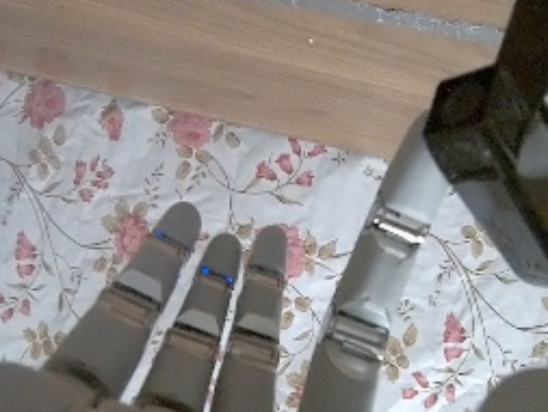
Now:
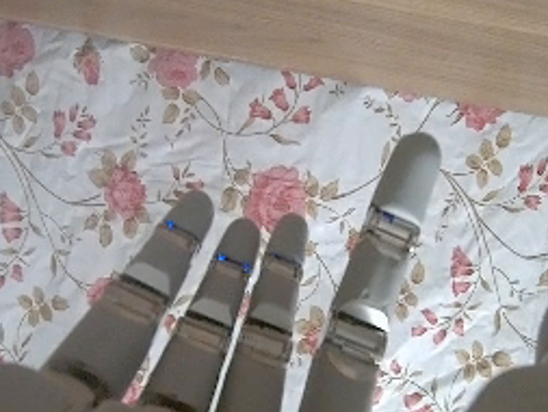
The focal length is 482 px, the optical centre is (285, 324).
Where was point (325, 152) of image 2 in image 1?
[325, 214]
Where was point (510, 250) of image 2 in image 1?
[503, 320]
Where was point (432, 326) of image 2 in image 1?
[423, 389]
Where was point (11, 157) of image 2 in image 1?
[33, 199]
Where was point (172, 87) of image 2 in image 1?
[186, 147]
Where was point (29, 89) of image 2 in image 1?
[56, 140]
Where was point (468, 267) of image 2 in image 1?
[461, 334]
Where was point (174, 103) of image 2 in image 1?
[187, 160]
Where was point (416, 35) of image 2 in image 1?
[409, 112]
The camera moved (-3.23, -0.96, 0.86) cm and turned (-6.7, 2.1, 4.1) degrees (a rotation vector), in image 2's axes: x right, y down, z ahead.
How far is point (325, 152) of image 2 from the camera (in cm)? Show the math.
In image 1: (325, 214)
Lens distortion: small, but non-square pixels can throw off triangulation
Depth by eye ≈ 59.2 cm
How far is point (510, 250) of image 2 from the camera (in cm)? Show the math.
In image 1: (503, 320)
Lens distortion: small, but non-square pixels can throw off triangulation
Depth by eye ≈ 59.5 cm
